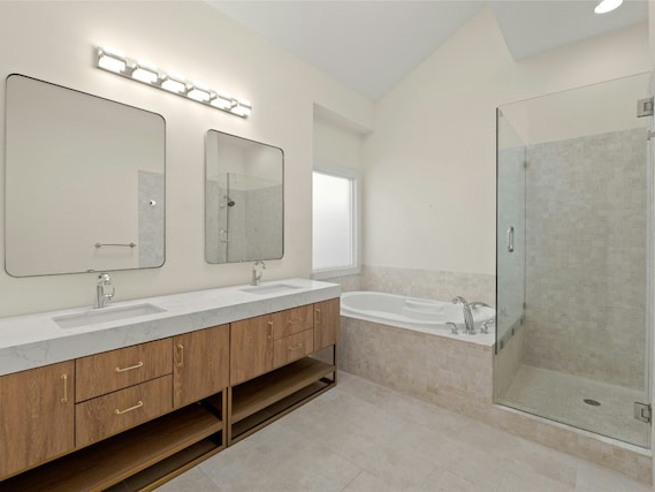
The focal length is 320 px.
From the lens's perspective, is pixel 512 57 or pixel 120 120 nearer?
pixel 120 120

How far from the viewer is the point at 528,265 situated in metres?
2.72

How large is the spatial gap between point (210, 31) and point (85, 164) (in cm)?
130

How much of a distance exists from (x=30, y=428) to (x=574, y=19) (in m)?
3.84

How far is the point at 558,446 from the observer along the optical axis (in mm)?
1837

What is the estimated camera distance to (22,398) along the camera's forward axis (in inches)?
45.2

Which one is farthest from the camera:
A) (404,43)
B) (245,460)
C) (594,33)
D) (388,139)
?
(388,139)

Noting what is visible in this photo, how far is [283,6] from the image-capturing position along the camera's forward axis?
2.43 m

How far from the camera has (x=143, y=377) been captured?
1.46 meters

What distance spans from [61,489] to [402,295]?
300 cm

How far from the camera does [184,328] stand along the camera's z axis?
1.60m

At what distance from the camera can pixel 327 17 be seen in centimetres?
263

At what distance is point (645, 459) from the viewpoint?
5.29 feet

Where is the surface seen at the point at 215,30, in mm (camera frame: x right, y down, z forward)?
(-805, -1556, 2304)

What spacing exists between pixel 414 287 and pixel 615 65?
8.11 ft

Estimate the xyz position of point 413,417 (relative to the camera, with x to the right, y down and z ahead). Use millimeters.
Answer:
(591, 1170, 2175)

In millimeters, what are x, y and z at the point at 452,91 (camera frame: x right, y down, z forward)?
(1270, -1560, 3217)

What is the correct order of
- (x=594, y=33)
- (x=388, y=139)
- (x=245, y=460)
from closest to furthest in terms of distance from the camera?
(x=245, y=460) < (x=594, y=33) < (x=388, y=139)

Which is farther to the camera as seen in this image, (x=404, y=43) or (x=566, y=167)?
(x=404, y=43)

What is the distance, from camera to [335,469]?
169 centimetres

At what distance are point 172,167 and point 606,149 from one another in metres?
3.19

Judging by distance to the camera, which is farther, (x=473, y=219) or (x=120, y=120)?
(x=473, y=219)

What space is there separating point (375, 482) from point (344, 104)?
10.7 feet
